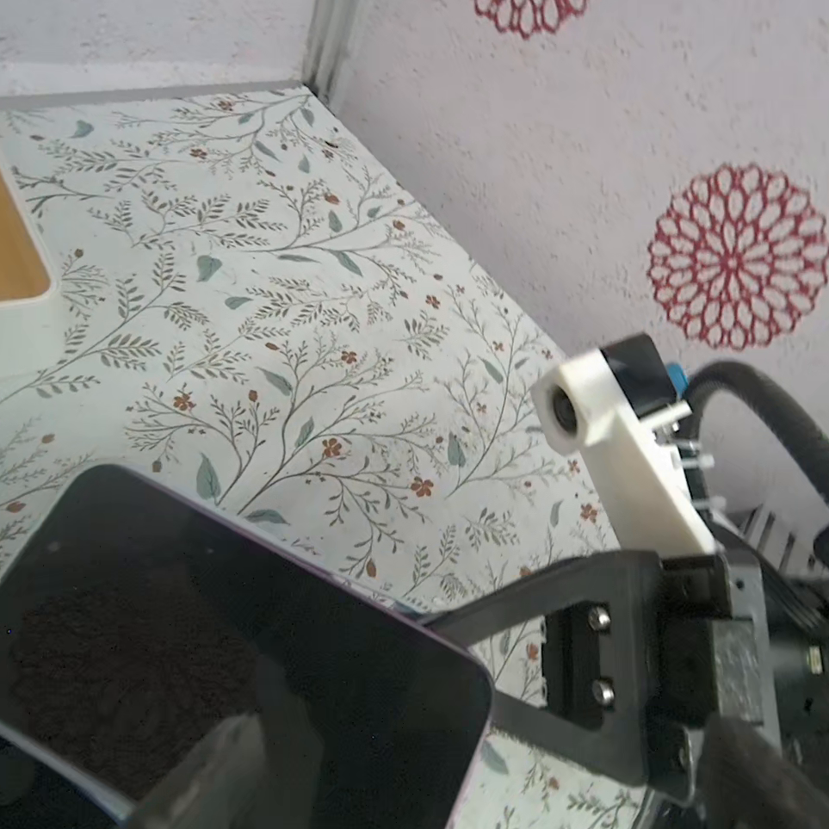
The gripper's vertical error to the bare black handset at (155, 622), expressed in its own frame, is 0.034 meters down.
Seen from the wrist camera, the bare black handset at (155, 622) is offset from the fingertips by 0.091 meters to the left.
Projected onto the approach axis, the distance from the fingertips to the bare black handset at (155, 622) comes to 0.063 meters.
